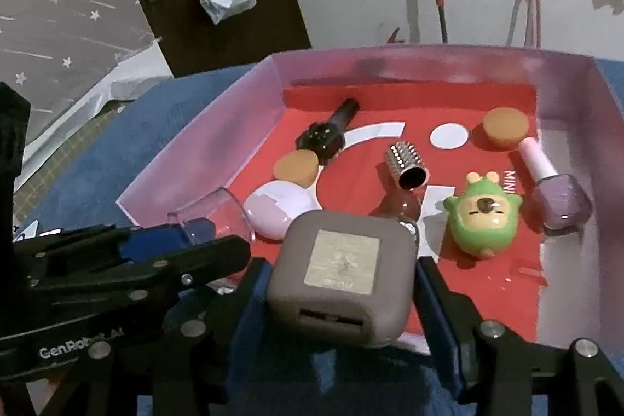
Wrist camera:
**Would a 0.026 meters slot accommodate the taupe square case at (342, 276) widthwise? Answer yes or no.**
No

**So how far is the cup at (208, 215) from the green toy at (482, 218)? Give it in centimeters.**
14.2 centimeters or so.

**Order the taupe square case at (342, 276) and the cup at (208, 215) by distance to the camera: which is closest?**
The taupe square case is in front.

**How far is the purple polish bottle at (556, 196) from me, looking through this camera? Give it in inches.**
About 7.0 inches.

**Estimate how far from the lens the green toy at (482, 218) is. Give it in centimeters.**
It's 16.7 centimeters away.

